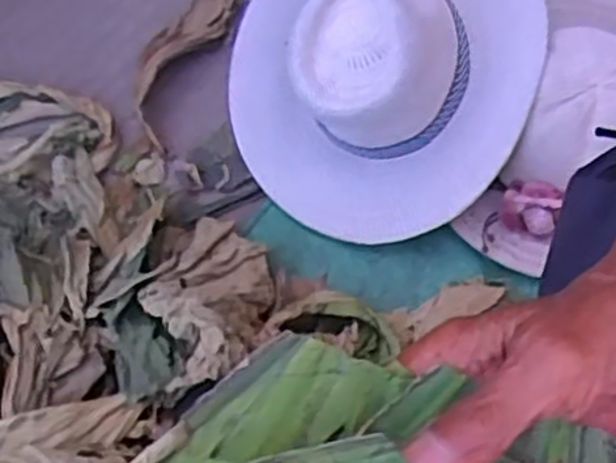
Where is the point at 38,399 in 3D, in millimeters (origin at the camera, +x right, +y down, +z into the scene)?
(-212, 133, 707)

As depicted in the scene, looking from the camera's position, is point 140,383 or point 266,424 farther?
point 140,383

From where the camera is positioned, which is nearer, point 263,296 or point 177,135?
point 263,296

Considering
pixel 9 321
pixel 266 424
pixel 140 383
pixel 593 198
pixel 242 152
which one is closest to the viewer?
pixel 266 424

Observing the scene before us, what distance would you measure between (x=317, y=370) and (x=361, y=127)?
476mm

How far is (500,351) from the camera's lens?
25.8 centimetres

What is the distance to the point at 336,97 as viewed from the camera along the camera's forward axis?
69.6cm

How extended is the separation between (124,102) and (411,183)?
12.82 inches

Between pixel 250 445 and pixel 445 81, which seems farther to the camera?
pixel 445 81

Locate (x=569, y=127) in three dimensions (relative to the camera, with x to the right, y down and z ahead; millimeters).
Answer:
(234, -92, 690)

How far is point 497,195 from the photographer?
746 millimetres

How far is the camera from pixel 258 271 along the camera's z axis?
2.423 feet

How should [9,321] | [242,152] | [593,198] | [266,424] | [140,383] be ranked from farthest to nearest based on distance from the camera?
[242,152]
[9,321]
[140,383]
[593,198]
[266,424]

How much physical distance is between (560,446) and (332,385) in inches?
2.92

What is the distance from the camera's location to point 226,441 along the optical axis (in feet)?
0.857

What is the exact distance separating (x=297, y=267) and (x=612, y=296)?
542 millimetres

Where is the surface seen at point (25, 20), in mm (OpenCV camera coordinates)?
(-311, -238, 935)

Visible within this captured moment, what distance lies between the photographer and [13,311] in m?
0.748

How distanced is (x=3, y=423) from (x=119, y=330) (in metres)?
0.108

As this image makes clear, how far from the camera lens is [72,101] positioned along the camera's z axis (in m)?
0.874

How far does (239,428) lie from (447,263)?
0.517 metres

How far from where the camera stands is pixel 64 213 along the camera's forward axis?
0.801m

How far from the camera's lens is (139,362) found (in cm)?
69.8
